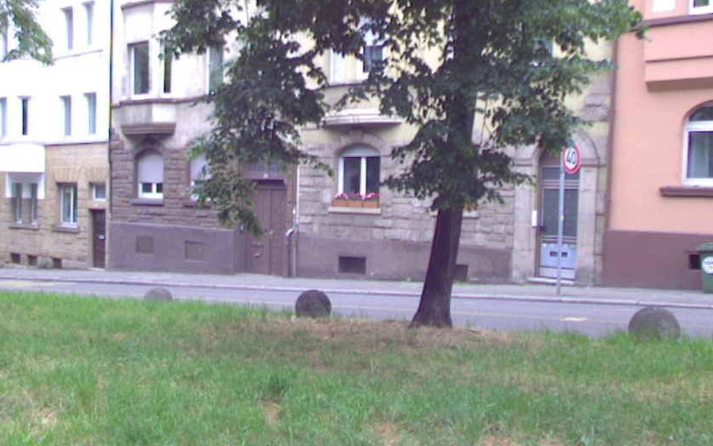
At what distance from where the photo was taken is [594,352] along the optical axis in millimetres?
7630

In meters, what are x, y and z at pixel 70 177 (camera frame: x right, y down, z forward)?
(-10.62, -1.62, 31.10)

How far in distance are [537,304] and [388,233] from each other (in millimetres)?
6197

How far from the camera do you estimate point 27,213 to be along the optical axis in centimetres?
3321

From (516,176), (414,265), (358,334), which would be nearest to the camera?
(516,176)

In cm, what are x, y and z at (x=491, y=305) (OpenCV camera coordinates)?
(250, 150, 1621)

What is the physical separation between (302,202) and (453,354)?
16792 mm

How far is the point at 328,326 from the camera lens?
9.69 meters

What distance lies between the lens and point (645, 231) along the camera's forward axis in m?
17.9

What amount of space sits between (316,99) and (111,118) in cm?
2296

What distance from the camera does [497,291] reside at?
733 inches

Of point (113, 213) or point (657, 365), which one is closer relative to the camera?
point (657, 365)

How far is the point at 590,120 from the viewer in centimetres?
714

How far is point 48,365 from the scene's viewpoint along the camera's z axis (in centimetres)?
758

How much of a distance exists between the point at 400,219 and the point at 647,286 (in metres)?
6.40

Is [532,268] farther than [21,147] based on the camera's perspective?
No

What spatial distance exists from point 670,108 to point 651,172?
4.27 ft

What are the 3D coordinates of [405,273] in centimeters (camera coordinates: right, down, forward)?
(120, 123, 2167)

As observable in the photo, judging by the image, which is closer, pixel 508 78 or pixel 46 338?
pixel 508 78

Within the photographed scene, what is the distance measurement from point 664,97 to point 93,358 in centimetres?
1379

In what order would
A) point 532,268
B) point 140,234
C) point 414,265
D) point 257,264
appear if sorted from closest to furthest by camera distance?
point 532,268, point 414,265, point 257,264, point 140,234

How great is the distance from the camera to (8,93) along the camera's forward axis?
105 feet

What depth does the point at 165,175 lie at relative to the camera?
90.8 feet
